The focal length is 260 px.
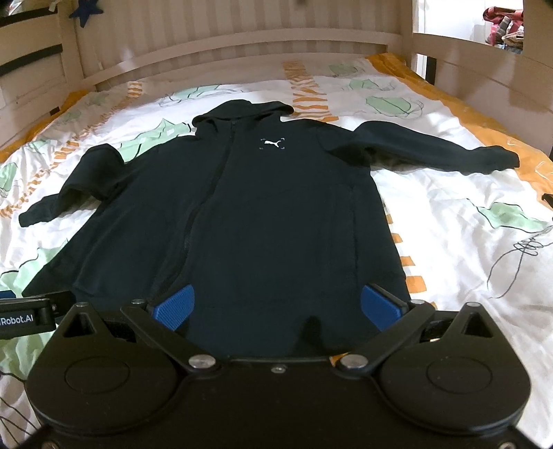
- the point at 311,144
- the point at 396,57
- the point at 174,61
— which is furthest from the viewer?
the point at 174,61

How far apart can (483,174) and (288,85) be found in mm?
688

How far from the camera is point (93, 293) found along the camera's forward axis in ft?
0.71

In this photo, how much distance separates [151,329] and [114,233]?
0.941 ft

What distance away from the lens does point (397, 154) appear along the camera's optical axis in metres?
0.34

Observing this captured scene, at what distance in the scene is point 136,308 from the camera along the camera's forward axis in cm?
8.0

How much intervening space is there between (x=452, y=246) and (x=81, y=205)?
1.865 ft

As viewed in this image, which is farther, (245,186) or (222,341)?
(245,186)

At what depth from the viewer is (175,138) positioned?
20.07 inches

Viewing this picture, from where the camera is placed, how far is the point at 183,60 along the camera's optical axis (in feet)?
3.45

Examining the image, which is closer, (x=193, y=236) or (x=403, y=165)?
(x=193, y=236)

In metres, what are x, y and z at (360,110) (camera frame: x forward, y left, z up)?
(0.565, -0.199, 0.288)

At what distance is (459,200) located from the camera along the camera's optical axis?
261 millimetres

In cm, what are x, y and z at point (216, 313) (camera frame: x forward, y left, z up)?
(20.3, 5.3, -7.1)

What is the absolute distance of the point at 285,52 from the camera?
1051mm

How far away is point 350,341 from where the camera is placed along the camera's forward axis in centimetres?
17.6

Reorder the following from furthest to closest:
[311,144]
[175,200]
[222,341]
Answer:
[311,144], [175,200], [222,341]

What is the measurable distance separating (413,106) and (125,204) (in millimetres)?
678

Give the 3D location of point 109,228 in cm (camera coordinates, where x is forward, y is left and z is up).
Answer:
(30.1, 23.4, -0.1)

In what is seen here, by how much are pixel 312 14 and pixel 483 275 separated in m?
1.29

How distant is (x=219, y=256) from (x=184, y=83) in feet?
3.49

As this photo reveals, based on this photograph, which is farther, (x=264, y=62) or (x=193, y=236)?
(x=264, y=62)

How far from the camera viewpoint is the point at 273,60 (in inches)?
40.69
